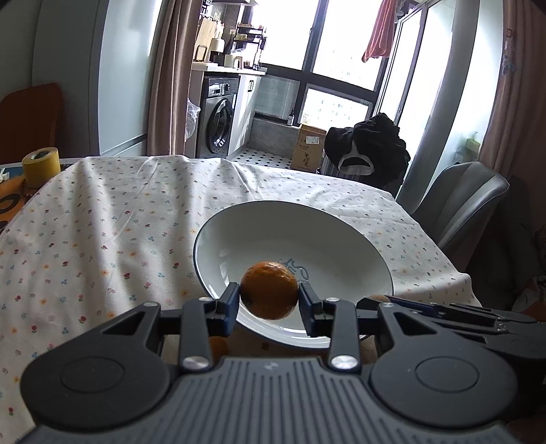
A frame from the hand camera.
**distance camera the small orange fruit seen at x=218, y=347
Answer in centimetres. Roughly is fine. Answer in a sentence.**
It's 17 centimetres away.

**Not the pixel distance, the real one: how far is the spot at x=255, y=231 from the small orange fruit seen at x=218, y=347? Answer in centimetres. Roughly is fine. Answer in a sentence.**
I get 15 centimetres.

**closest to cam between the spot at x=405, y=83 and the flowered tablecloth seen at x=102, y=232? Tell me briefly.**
Looks like the flowered tablecloth seen at x=102, y=232.

